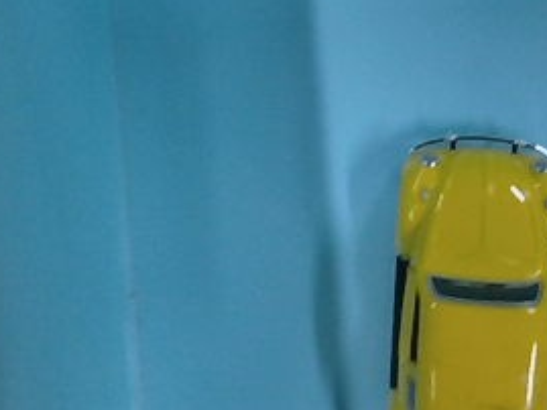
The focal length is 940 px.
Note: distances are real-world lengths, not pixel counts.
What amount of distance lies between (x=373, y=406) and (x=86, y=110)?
4.72 inches

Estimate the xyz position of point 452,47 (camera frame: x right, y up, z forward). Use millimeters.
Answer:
(53, 47, 274)

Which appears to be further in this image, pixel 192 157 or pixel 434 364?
pixel 192 157

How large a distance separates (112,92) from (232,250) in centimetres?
5.9

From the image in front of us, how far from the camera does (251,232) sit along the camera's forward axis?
11.19 inches

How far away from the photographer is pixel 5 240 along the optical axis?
0.215m

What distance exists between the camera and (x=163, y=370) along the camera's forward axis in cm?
28.9

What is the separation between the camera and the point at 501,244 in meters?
0.248

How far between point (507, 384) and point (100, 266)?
0.114 metres

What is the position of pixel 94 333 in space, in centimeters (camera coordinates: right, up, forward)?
(-4.7, -3.4, 26.0)

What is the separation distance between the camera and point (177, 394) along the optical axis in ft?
0.949

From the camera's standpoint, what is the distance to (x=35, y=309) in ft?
0.745

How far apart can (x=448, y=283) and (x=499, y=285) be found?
1.3 cm

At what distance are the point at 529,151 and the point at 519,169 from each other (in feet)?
0.064

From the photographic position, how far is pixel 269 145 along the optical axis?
0.282 m

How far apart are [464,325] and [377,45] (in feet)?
0.286

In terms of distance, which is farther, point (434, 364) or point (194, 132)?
point (194, 132)

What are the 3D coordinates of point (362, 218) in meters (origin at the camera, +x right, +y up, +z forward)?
(0.027, -0.004, 0.280)

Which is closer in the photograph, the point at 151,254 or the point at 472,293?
the point at 472,293

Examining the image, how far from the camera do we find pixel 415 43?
275 millimetres

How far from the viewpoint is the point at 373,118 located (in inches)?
10.95
